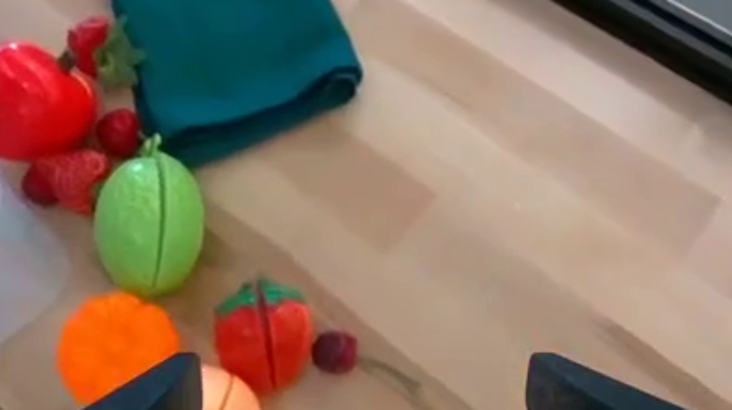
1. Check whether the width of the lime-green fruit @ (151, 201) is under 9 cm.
yes
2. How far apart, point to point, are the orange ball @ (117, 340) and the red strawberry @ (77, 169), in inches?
3.7
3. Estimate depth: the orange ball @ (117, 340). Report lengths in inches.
10.1
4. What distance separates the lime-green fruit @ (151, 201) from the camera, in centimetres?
26.7
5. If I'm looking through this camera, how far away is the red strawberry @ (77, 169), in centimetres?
29.2
